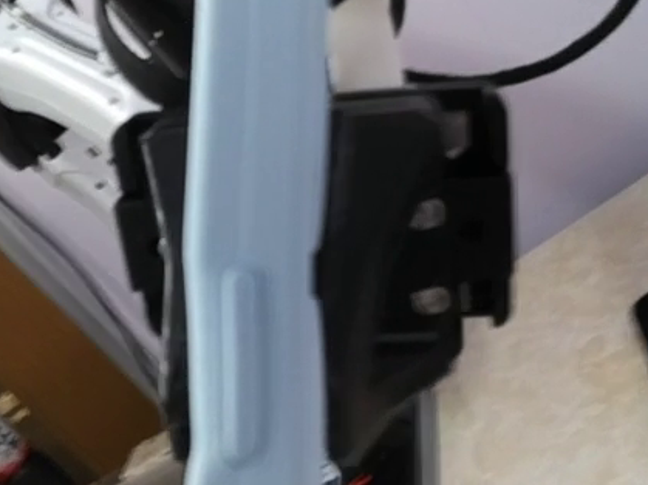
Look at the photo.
Find the real distance, not the image one, between the spot at (608, 423) and the spot at (557, 283). The estimated distance from the spot at (557, 283) to the spot at (608, 423) is 185 millimetres.
Range to the spot at (512, 99)? From where the picture was taken, the spot at (512, 99) is about 698 millimetres away.
Is the spot at (144, 390) out past 2000 millimetres from the camera? Nope
Okay, the spot at (392, 314) versus the spot at (34, 450): which one's closer to the camera? Between the spot at (392, 314) and the spot at (34, 450), the one that comes first in depth is the spot at (392, 314).
What's the z-distance of the spot at (463, 144) from the camera? The spot at (463, 144) appears at a camera distance of 193 millimetres.
Judging by depth only, is the spot at (557, 283) nearer to the viewer than the spot at (608, 423)? Nope
How far do you reckon the spot at (392, 314) is from the spot at (463, 144)? The straight-line distance between the spot at (392, 314) and the spot at (463, 144) is 46 millimetres.
